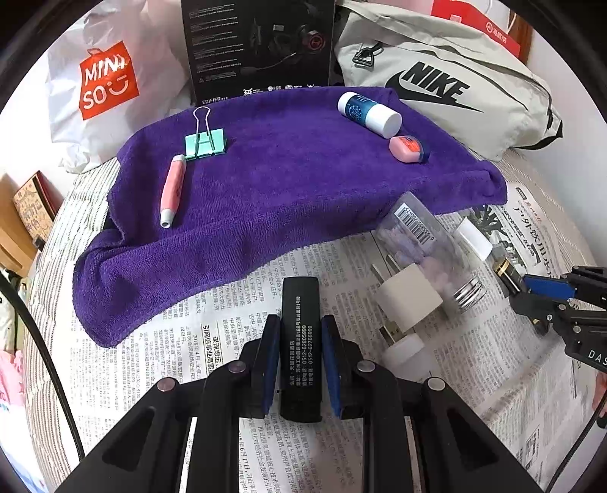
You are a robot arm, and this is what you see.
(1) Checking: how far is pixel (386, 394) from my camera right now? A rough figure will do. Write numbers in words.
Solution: Sixty-three millimetres
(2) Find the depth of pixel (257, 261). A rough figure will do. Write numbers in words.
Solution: One hundred forty millimetres
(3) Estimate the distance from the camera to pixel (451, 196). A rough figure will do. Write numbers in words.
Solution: One hundred fifty-eight millimetres
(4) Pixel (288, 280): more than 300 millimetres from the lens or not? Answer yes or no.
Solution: No
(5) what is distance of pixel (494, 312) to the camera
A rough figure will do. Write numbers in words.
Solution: One hundred twenty-seven millimetres
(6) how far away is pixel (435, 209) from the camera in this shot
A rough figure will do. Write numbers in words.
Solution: One hundred sixty-four millimetres
